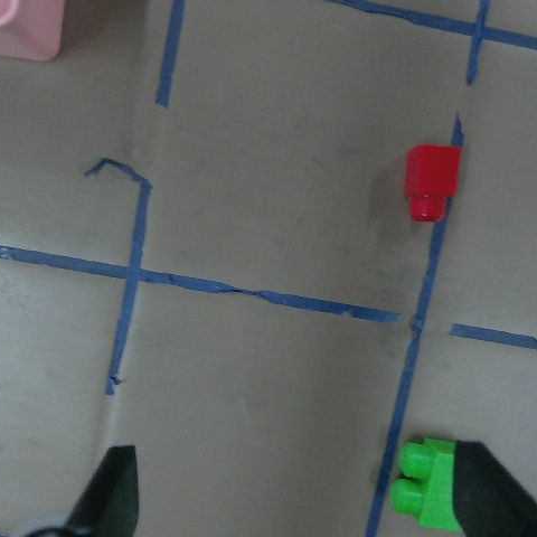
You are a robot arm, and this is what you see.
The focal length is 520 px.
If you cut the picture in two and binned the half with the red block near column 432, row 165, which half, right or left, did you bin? Right.
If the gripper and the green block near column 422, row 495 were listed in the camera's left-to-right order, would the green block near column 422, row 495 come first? No.
